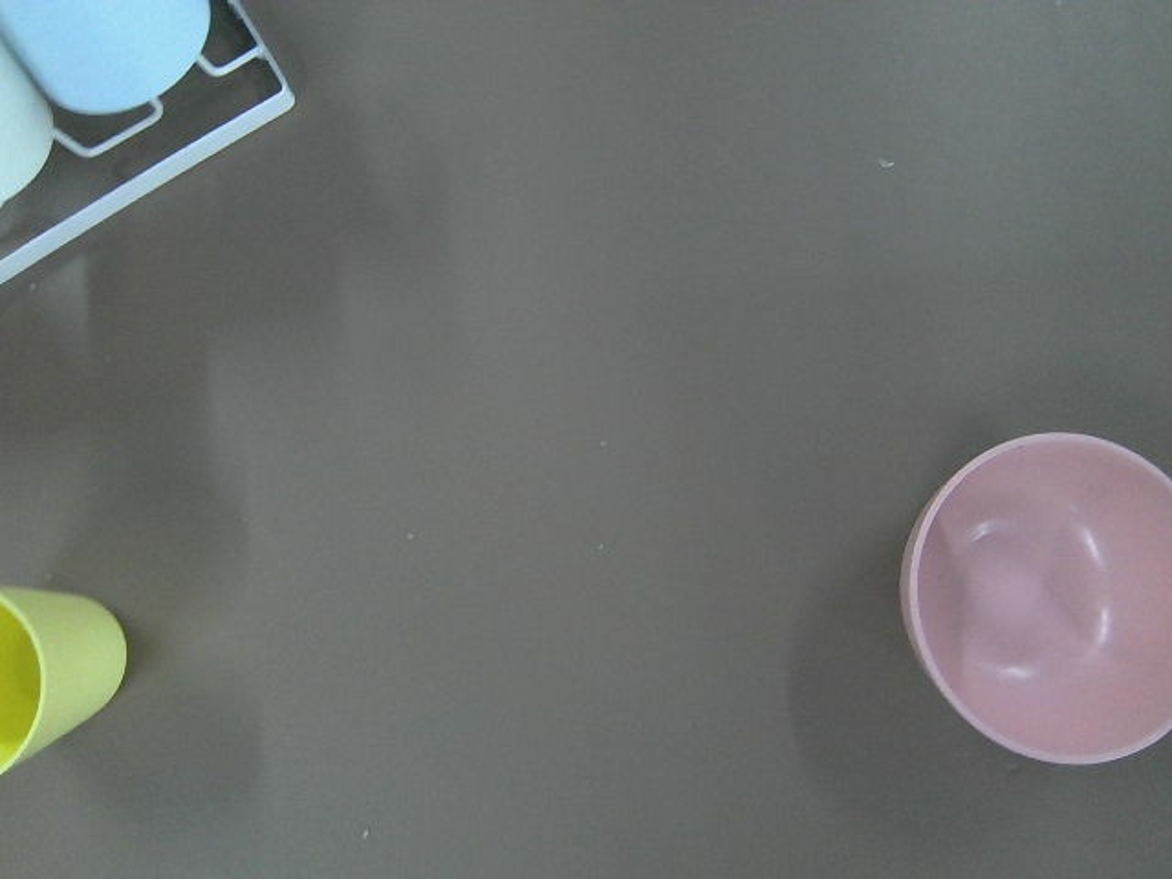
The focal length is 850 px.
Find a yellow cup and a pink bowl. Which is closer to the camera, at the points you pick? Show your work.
Yellow cup: at (63, 645), depth ≈ 32.6 cm
Pink bowl: at (1035, 586), depth ≈ 40.5 cm
Comparison: 32.6 < 40.5
Closer to the camera: yellow cup
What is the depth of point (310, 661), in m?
0.39
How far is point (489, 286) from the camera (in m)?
0.41
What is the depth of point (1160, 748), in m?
0.40
